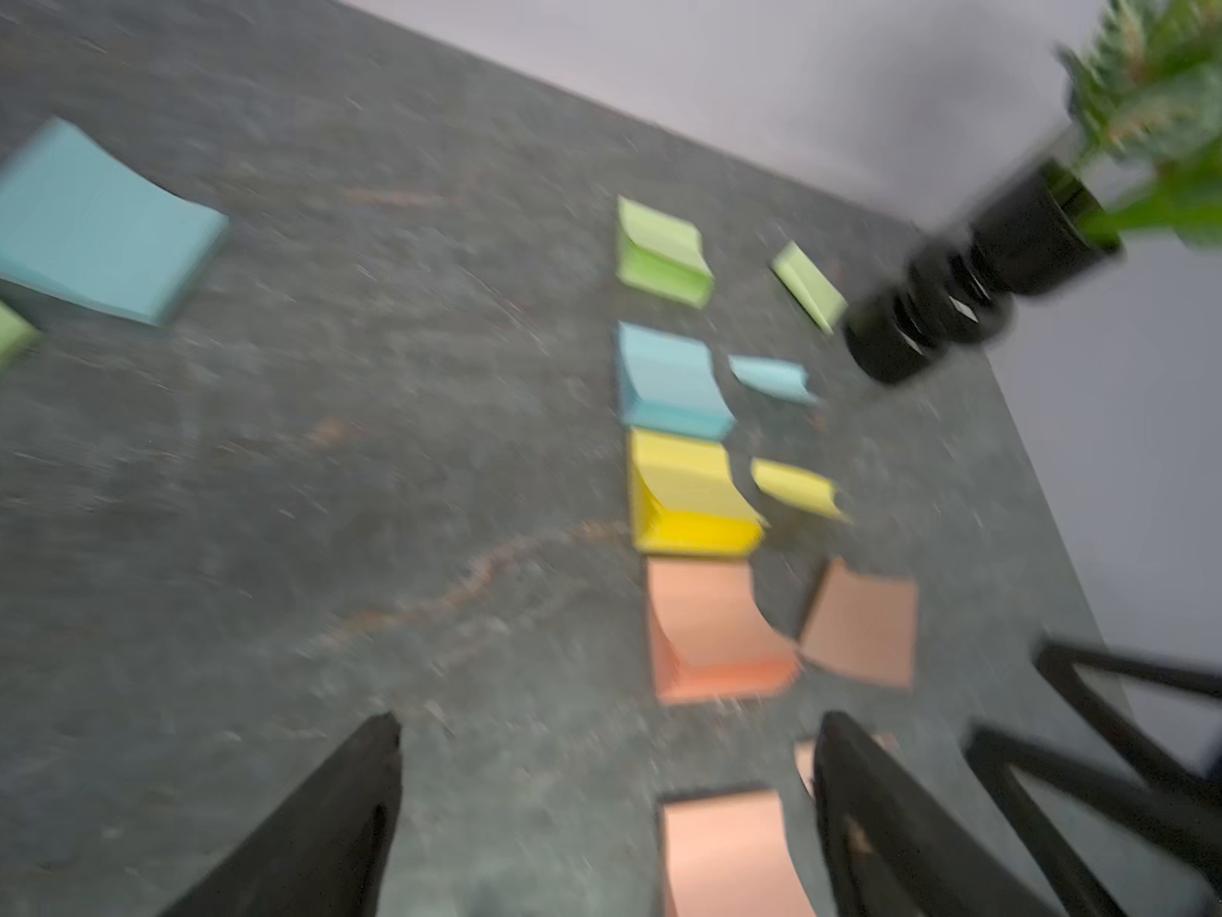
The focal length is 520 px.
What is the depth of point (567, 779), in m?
0.265
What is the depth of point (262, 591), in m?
0.246
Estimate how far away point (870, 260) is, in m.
0.596
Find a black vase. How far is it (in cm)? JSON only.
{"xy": [1029, 250], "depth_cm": 38.1}
